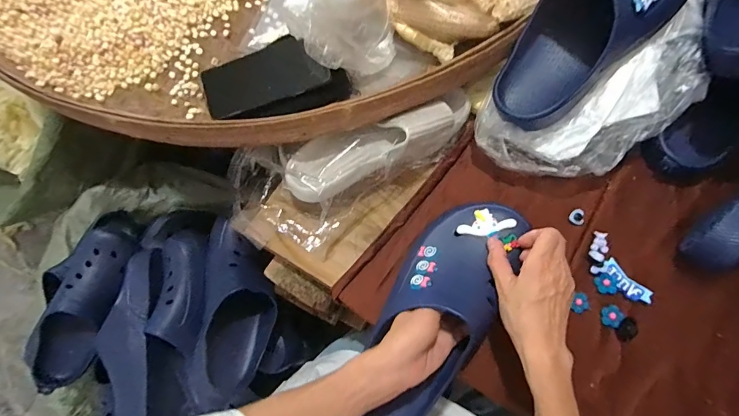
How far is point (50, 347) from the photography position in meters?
0.66

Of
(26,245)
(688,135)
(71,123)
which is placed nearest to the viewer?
(688,135)

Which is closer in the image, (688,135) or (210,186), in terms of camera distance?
(688,135)

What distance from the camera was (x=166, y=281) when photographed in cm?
65.6

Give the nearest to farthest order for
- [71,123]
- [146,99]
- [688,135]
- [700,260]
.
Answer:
[700,260], [688,135], [146,99], [71,123]

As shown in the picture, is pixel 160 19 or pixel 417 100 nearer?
pixel 417 100

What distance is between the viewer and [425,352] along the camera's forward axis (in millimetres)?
405

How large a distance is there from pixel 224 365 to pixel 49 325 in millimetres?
299

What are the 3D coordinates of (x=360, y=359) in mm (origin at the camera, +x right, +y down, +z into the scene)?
(-8, 149, 395)

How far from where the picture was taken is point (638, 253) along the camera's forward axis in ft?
1.61

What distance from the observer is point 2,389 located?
1.25m

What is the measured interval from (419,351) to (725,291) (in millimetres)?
383

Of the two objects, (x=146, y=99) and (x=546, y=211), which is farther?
(x=146, y=99)

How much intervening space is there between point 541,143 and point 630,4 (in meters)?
0.17

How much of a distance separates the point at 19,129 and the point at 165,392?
81.5 cm

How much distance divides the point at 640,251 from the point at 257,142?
49.5 cm

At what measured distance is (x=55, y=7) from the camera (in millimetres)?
655

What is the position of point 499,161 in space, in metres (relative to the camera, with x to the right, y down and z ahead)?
(0.169, -0.061, 0.514)

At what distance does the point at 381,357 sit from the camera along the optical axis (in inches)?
15.46

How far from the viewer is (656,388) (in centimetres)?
45.3

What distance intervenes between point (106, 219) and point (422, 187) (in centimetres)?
69.5

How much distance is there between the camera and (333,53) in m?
0.51

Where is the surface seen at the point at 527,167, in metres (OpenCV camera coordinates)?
(0.205, -0.053, 0.513)
